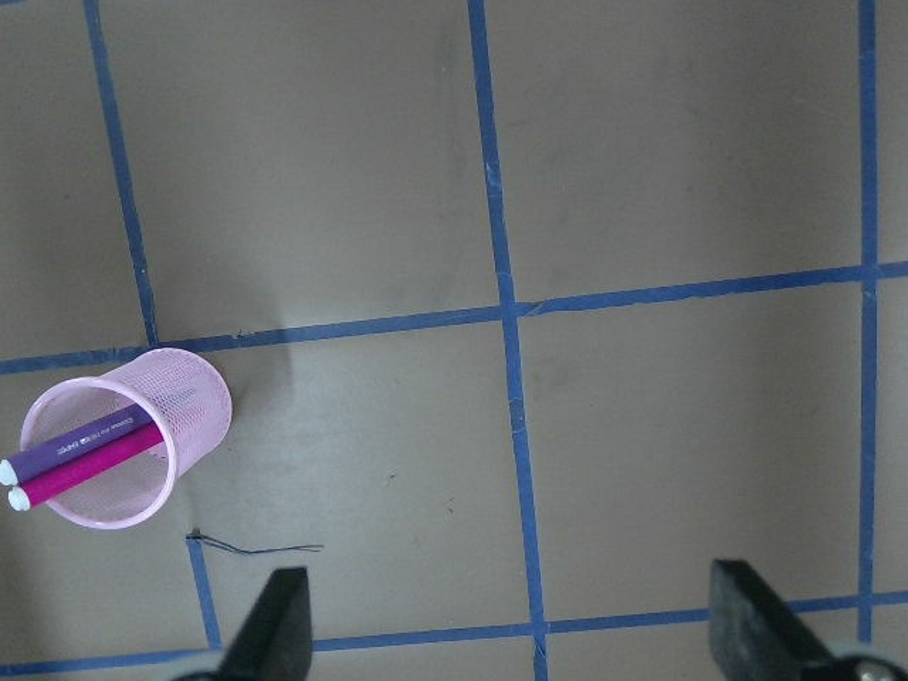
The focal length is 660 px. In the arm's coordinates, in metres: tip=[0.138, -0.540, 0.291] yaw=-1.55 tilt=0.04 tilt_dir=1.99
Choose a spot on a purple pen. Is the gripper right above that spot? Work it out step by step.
Purple pen: pixel (26, 464)
Going straight down, the gripper lands at: (492, 369)
Error right in the picture ≈ -0.255 m
Error up in the picture ≈ -0.029 m
Picture right, in the arm's axes = (cos(yaw), sin(yaw)) = (cos(-1.55), sin(-1.55)) = (0.021, -1.000)
Picture up, in the arm's axes = (-sin(yaw), cos(yaw)) = (1.000, 0.021)
Move = error right * picture right + error up * picture up = -0.255 * (0.021, -1.000) + (-0.029) * (1.000, 0.021) = (-0.034, 0.254) m
New position = tip + move = (0.138, -0.540) + (-0.034, 0.254) = (0.104, -0.286) m
Distance to move = sqrt((-0.034)^2 + 0.254^2) = 0.256 m
Lined up (within 0.02 m)? 0.256 >= 0.02, so no
